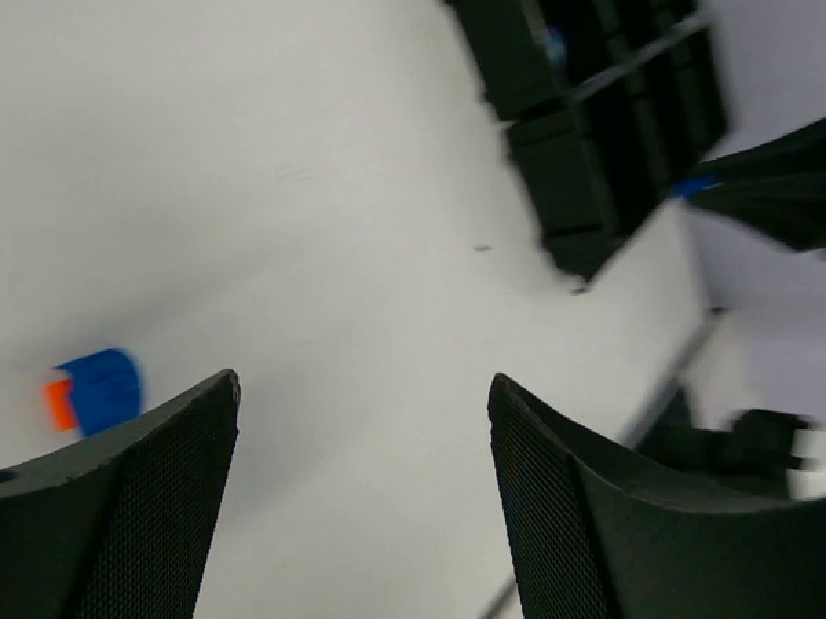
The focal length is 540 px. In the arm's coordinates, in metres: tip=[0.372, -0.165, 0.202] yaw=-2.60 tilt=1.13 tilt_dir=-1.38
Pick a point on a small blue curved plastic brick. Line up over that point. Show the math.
Small blue curved plastic brick: at (105, 392)
Spot straight below the gripper: (175, 383)
Gap right in the picture ~ -0.039 m
Gap up in the picture ~ -0.005 m
Picture right, in the arm's axes = (cos(yaw), sin(yaw)) = (cos(-2.60), sin(-2.60)) = (-0.857, -0.516)
Picture up, in the arm's axes = (-sin(yaw), cos(yaw)) = (0.516, -0.857)
Move = gap right * picture right + gap up * picture up = -0.039 * (-0.857, -0.516) + (-0.005) * (0.516, -0.857) = (0.031, 0.024) m
Target = tip + move = (0.372, -0.165) + (0.031, 0.024) = (0.403, -0.141) m
Distance to move = sqrt(0.031**2 + 0.024**2) = 0.039 m
Lined up before the move (within 0.02 m)? 0.039 >= 0.02, so no
